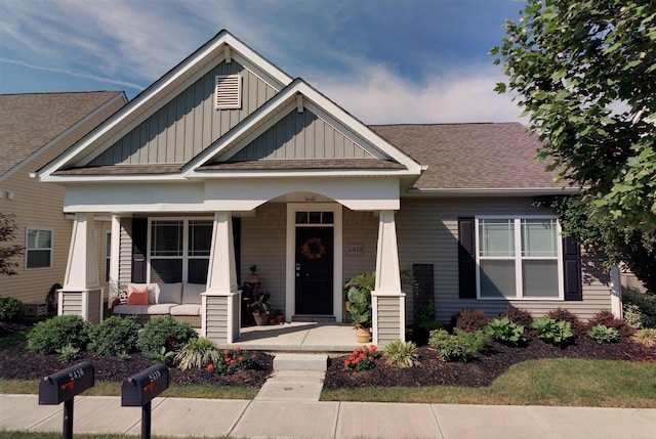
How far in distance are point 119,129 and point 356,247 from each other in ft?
19.2

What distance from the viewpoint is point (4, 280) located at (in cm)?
1217

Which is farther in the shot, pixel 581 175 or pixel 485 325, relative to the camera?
pixel 485 325

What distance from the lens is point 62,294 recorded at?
8414 millimetres

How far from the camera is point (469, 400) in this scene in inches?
227

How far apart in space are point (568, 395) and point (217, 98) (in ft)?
28.4

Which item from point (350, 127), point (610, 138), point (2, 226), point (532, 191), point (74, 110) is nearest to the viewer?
point (610, 138)

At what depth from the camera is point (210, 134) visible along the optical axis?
927 centimetres

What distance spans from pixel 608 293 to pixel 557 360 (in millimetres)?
3165

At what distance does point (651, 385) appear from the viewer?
6.30 meters

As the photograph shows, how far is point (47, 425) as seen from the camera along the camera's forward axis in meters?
5.07

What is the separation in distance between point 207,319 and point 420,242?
513 cm

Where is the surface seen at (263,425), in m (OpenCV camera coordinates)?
(-0.77, 2.49, 5.02)

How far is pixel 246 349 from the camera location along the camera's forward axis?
24.9ft

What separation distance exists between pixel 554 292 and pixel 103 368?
932 centimetres

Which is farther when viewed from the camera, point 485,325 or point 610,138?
point 485,325

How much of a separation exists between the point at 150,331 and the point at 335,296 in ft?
13.8

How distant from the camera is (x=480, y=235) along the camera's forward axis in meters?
9.82

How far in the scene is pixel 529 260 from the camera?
9625mm

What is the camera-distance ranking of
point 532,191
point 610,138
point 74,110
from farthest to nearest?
point 74,110 → point 532,191 → point 610,138

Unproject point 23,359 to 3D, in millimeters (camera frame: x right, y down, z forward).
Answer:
(-5336, 2457, 7285)

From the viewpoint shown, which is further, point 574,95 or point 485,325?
point 485,325

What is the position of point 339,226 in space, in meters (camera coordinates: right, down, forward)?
(0.29, 0.17, 10.07)
